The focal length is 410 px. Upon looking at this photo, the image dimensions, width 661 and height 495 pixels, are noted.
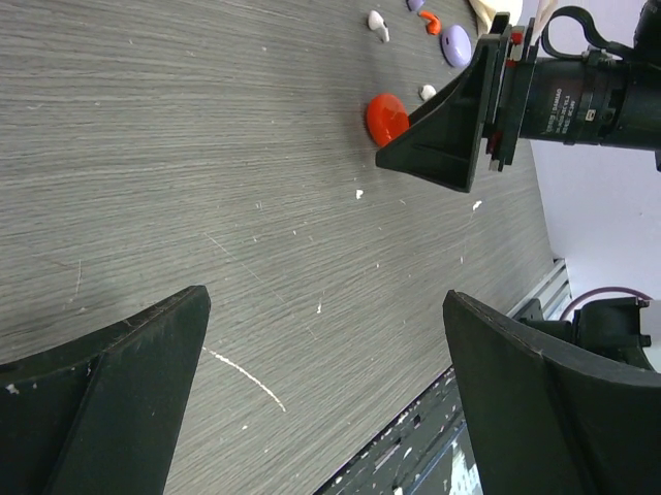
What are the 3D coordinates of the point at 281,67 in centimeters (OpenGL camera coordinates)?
(-3.6, 13.1, -29.1)

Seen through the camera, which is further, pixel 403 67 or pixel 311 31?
pixel 403 67

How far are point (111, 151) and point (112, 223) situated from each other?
0.037m

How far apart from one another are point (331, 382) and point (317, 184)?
5.76 inches

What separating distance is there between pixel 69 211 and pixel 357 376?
0.733 feet

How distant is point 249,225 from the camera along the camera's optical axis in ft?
0.841

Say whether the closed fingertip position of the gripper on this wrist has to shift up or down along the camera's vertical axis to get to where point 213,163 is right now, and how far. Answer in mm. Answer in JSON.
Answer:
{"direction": "up", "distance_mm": 68}

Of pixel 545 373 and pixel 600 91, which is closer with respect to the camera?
pixel 545 373

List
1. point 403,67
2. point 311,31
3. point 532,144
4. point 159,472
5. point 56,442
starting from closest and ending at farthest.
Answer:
point 56,442
point 159,472
point 311,31
point 403,67
point 532,144

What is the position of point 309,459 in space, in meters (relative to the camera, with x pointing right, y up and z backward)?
(-0.014, -0.141, -0.270)

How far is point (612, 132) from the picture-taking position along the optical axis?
0.265m

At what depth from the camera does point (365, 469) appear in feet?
1.006

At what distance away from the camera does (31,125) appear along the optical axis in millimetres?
177

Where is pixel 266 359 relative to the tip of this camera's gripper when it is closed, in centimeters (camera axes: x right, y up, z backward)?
(-3.8, -5.3, -10.5)

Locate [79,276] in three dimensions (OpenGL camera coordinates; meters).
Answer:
(-0.116, -0.013, -0.184)

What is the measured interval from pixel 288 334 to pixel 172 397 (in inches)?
6.09

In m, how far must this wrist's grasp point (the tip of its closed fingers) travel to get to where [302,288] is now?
0.135

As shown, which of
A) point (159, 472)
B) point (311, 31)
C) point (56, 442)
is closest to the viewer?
point (56, 442)

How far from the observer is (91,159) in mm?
193

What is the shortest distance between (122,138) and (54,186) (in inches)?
1.63

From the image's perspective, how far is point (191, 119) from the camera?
235 millimetres

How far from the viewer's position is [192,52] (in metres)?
0.240

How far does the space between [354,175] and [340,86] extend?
7.7 cm

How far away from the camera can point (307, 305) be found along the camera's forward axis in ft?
0.931

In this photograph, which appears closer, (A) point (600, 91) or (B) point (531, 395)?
(B) point (531, 395)

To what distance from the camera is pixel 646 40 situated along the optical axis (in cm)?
23.5

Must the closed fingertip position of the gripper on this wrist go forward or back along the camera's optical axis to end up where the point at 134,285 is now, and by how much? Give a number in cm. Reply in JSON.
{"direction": "forward", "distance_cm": 5.2}
